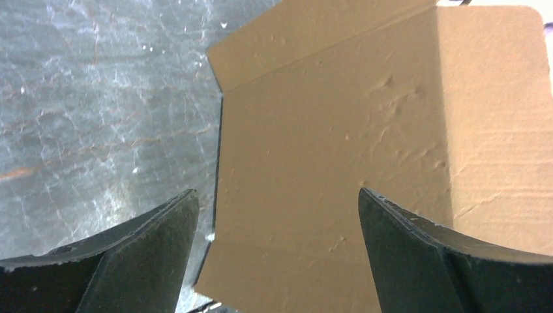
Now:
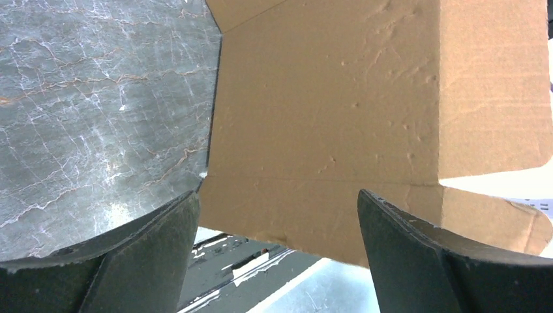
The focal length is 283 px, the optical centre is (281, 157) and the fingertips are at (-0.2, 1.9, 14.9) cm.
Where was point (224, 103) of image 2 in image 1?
[228, 165]
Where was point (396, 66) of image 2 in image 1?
[402, 147]
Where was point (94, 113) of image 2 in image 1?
[108, 177]
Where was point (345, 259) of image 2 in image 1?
out of view
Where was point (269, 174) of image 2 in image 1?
[278, 246]
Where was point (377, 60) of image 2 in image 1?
[383, 138]
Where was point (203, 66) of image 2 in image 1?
[214, 125]
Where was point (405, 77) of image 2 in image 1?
[412, 159]
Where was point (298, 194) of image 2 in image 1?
[310, 273]
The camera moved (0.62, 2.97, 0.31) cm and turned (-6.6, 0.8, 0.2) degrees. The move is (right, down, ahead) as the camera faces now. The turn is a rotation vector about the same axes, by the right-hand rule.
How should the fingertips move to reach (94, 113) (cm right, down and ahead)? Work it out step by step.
Match in image 1: (108, 177)
Lens distortion: small
Corrected for the turn = (108, 177) rotated by (6.6, -0.8, -0.2) degrees = (103, 145)
Parallax in y = 145 − 113 = 32 px
Pixels from centre = 145 − 157 = -12 px
Depth = (focal length × move down − pixels from centre × move ahead) ÷ parallax = (283 × 2.97 − (-12) × 0.31) ÷ 32 = (840.51 − (-3.72)) ÷ 32 = 844.23 ÷ 32 = 26.4 cm
Right of the camera ≈ -17.6 cm
Down from the camera ≈ -4.1 cm
From the fingertips = (right, down, depth) − fingertips = (-17.6, -4.1, 26.4) − (-0.2, 1.9, 14.9) = (-17.4, -6.0, 11.5) cm
Between the fingers? no
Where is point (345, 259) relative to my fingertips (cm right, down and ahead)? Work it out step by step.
Match in image 1: out of view, so can't triangulate
Depth by eye ≈ 19.1 cm
Right of the camera = (x − centre x) × depth ÷ focal length = (345 − 281) × 19.1 ÷ 283 = 4.3 cm
Down from the camera = (y − centre y) × depth ÷ focal length = (259 − 157) × 19.1 ÷ 283 = 6.9 cm
From the fingertips = (right, down, depth) − fingertips = (4.3, 6.9, 19.1) − (-0.2, 1.9, 14.9) = (4.5, 5.0, 4.2) cm
Between the fingers? no
